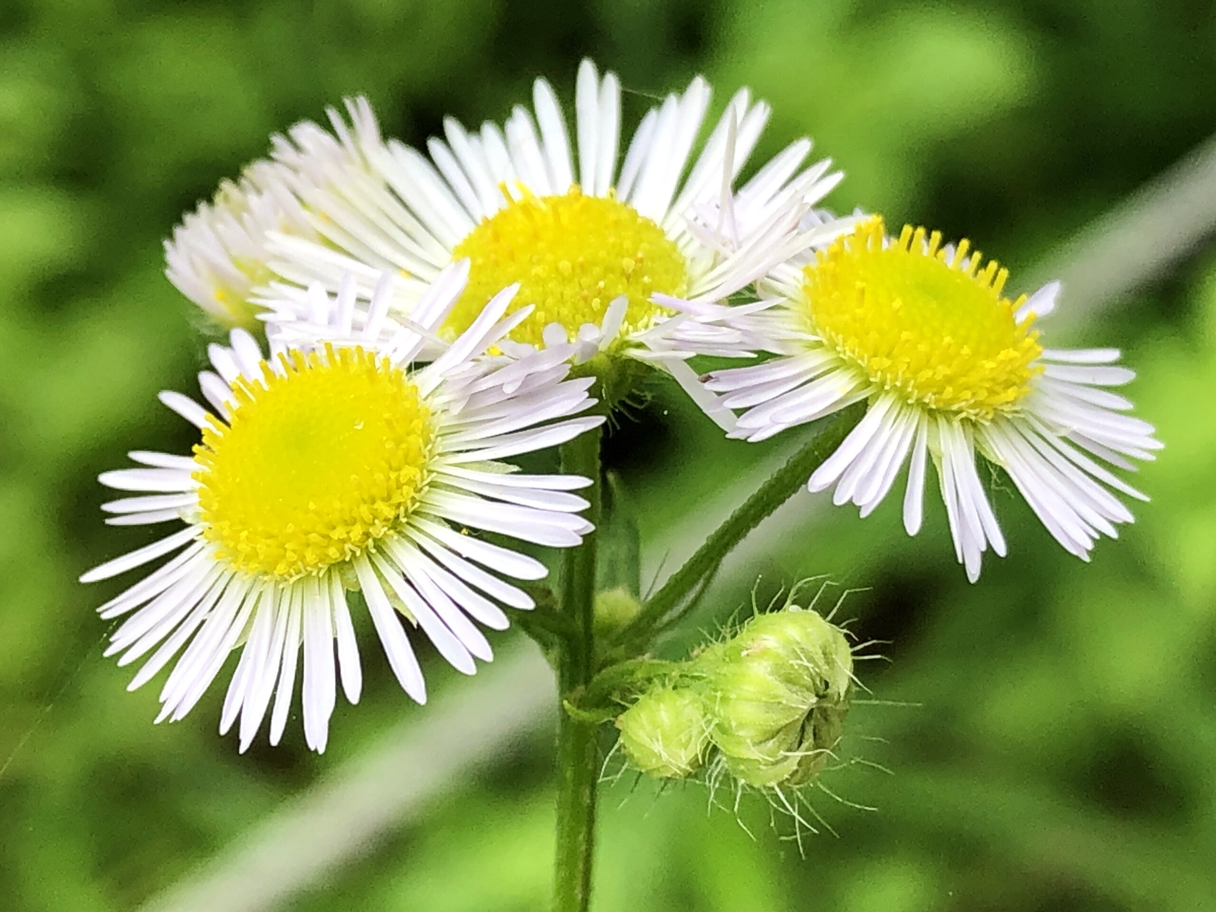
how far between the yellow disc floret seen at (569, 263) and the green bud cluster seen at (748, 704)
0.6 in
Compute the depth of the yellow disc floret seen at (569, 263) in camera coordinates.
2.1 in
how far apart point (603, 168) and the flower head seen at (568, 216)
0.4 in
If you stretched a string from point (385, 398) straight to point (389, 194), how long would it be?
0.5 in
